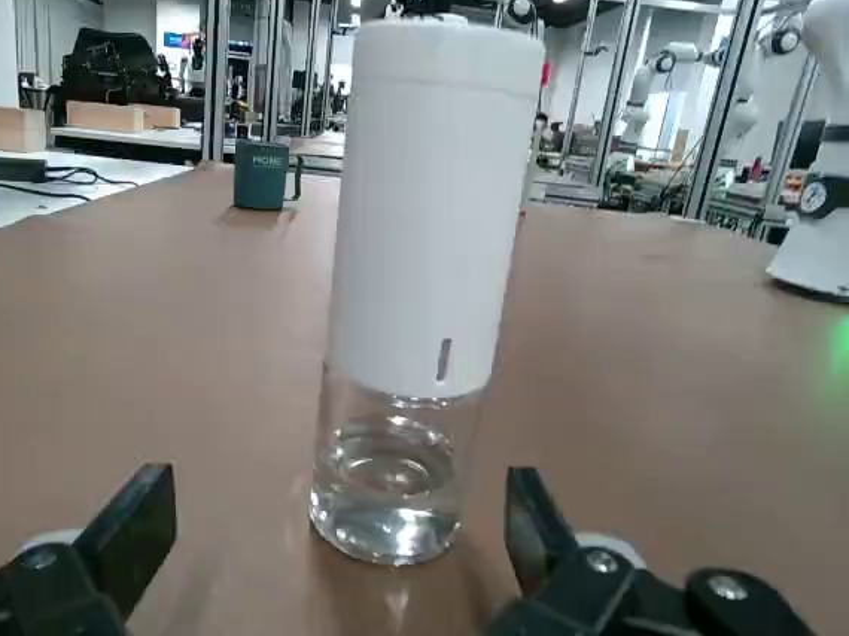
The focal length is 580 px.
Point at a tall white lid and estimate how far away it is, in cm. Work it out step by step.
Position in the image: (432, 203)
Endpoints: (407, 395), (452, 24)
Apparent size = √((452 − 407)² + (395 − 24)²) = 374 px
Physical size ≈ 11.3 cm
Distance = focal length × physical size / apparent size = 580 × 11.3 / 374 = 17.5 cm
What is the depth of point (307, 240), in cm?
71.3
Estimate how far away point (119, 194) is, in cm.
88.3
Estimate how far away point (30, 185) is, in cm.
91.5
